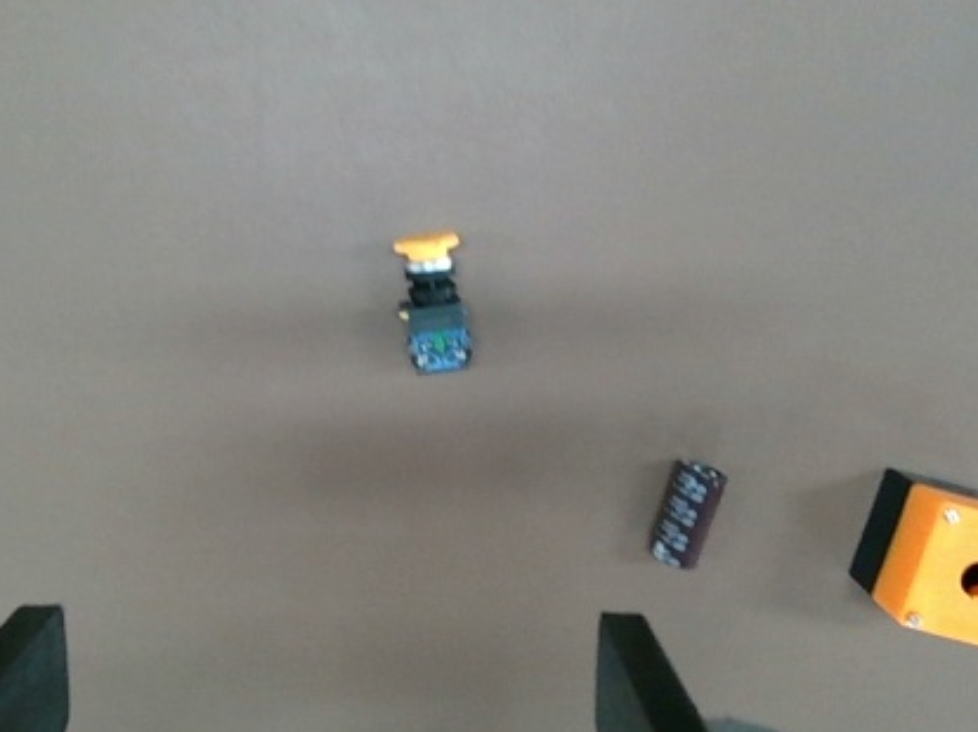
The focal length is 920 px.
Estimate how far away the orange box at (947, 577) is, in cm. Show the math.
Physical size ≈ 8.4 cm
Edges: (930, 633), (974, 496)
Size in pixels = √((974 - 930)² + (633 - 496)²) = 144 px
Distance from the camera = focal length × physical size / size in pixels = 920 × 8.4 / 144 = 53.7 cm
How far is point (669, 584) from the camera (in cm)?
58.6
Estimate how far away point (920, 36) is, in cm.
53.3
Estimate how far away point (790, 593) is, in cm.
58.6
